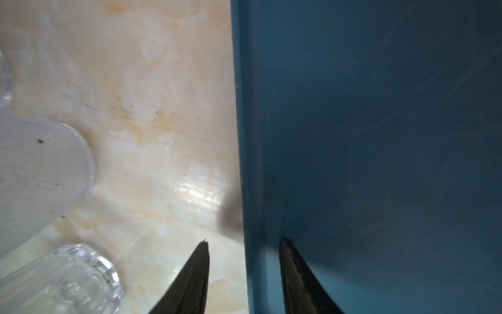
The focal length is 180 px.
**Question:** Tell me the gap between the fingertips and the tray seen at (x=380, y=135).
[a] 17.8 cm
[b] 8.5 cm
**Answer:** b

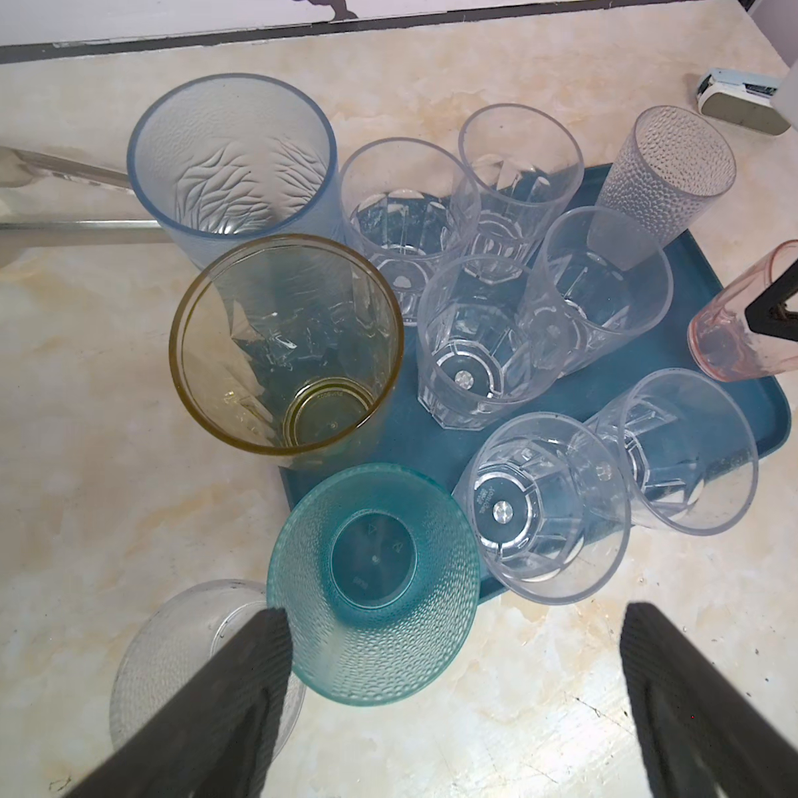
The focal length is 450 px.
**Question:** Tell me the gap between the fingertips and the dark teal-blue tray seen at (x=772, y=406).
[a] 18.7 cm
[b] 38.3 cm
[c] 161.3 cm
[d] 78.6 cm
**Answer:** b

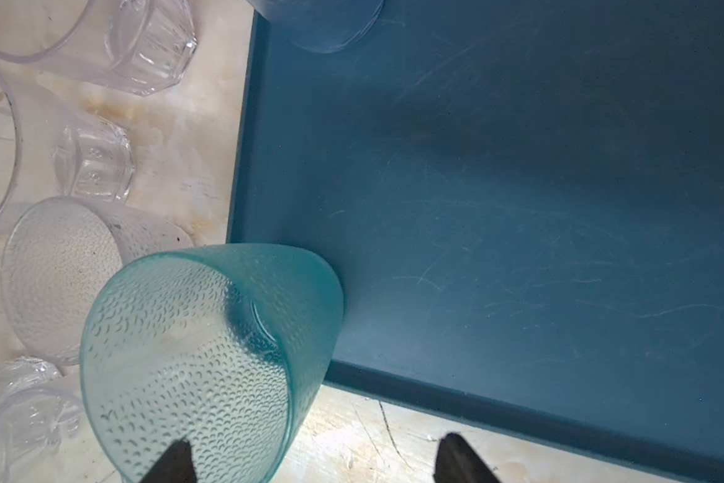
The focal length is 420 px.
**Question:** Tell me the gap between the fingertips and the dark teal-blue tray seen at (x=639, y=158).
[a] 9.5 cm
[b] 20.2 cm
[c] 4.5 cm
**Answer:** b

